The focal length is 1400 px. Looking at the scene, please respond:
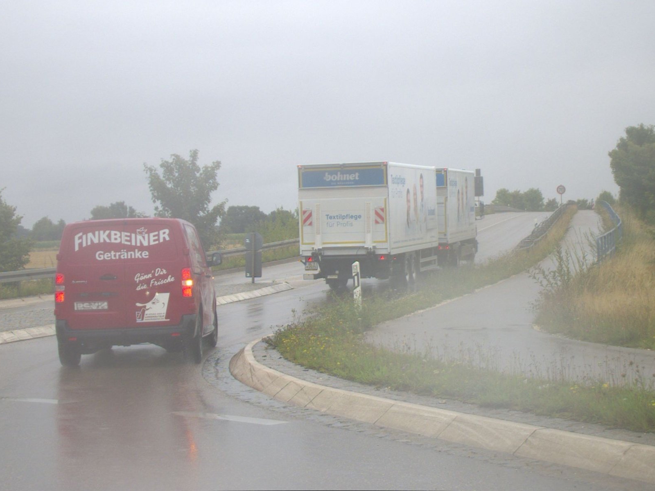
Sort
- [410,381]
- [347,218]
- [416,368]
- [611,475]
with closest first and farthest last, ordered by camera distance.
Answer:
[611,475] → [410,381] → [416,368] → [347,218]

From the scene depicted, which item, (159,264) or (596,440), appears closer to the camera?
(596,440)

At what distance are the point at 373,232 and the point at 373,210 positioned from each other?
1.97ft

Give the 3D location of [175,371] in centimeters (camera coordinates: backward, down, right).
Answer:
(-1742, 156, -188)

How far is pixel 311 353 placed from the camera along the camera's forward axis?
1604cm

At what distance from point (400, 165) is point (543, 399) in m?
27.3

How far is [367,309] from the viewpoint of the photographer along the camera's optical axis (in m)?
21.1

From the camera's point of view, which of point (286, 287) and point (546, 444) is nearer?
point (546, 444)

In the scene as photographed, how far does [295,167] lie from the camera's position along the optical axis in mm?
38201

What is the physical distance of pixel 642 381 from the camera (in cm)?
992

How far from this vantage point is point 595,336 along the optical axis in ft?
57.3

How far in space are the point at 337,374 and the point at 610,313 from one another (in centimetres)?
594

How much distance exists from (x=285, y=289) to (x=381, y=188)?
4.25 metres

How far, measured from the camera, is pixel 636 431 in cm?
941

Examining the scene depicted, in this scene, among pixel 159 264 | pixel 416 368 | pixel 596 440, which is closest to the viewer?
pixel 596 440

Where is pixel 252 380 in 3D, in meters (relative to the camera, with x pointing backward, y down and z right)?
(-15.48, 1.48, -0.83)

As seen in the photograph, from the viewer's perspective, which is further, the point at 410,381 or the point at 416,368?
the point at 416,368

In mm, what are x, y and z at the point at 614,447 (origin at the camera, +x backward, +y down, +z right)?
(-8908, 1271, 1823)

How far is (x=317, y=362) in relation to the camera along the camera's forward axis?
50.1ft

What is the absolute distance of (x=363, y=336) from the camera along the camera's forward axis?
1879 cm

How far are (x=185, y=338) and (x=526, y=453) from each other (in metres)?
8.49

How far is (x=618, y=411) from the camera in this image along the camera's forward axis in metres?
9.69

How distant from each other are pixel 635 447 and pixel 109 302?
9.74 metres
